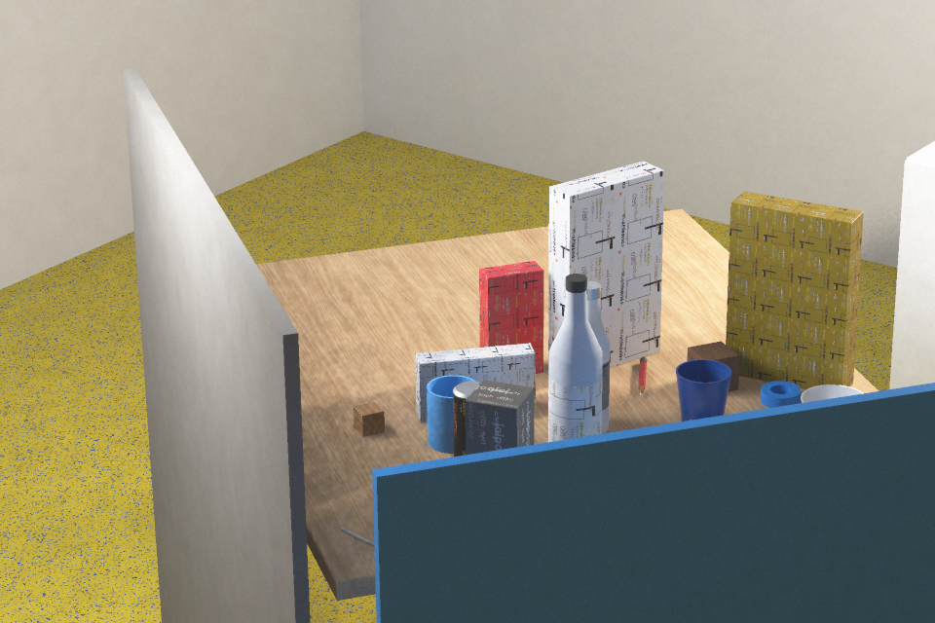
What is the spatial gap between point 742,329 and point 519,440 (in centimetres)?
64.0

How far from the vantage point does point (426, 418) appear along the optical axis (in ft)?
12.09

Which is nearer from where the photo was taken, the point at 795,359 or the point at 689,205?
the point at 795,359

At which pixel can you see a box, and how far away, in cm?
(612, 253), 377.5 cm

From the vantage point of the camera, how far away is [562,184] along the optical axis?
3731 millimetres

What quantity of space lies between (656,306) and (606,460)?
2.951 ft

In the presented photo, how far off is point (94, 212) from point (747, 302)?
2.79m

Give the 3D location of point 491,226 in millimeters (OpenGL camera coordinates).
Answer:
(61, 219, -6325)

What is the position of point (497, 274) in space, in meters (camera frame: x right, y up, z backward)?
(0.045, 0.056, -3.754)

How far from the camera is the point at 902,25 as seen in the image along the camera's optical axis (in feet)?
19.08

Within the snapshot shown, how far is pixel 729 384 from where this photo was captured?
3.61m

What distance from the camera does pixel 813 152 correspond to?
608.6cm

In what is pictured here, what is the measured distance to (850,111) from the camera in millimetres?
5982

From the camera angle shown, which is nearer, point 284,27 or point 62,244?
point 62,244

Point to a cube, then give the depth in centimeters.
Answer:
[368, 419], 363.8 centimeters

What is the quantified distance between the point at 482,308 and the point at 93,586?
50.00 inches

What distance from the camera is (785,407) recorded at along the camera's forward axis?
3069mm

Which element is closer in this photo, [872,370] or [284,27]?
[872,370]

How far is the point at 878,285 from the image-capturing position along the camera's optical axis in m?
5.95
